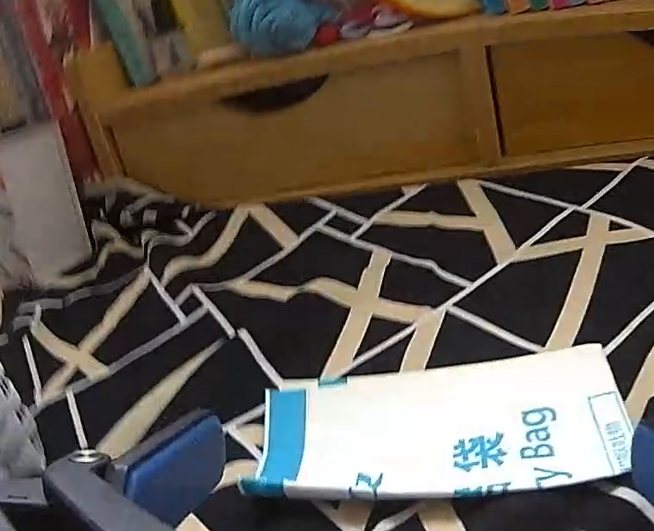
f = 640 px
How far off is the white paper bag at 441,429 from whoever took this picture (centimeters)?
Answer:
19.1cm, roughly.
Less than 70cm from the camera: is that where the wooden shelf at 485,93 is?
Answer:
Yes
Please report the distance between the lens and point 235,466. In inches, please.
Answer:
About 8.0in.
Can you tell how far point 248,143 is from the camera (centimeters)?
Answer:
Around 38.1cm.
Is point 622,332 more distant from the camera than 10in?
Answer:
No
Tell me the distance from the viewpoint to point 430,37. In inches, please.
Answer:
It's roughly 12.9in from the lens.
